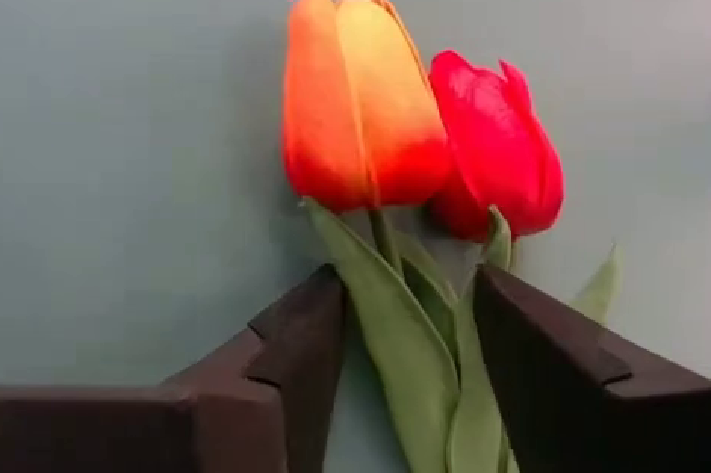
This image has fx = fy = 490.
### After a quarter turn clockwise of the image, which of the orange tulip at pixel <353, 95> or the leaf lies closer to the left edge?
The leaf.

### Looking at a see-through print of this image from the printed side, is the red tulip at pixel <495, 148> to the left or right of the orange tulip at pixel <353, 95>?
Right.

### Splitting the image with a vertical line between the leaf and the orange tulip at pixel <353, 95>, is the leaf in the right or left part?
Right.

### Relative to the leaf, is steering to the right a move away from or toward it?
Toward.

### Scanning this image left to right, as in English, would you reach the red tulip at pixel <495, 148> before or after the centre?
After.

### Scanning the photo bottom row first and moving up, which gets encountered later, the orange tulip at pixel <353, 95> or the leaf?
The orange tulip.

